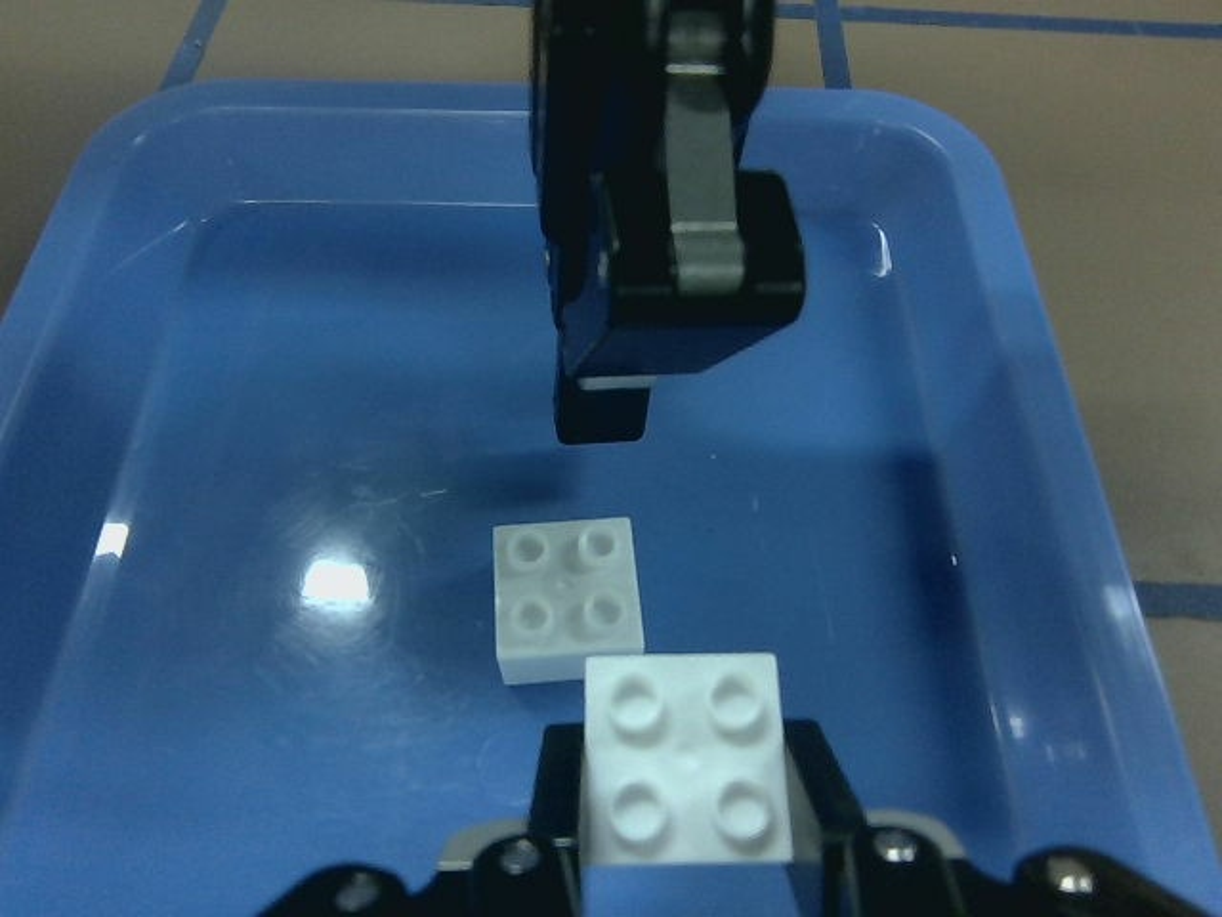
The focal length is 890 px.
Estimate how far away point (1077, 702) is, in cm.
18.2
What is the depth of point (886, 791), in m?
0.193
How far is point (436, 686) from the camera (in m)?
0.203
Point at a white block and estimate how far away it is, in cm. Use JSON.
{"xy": [566, 574], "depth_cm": 19.6}
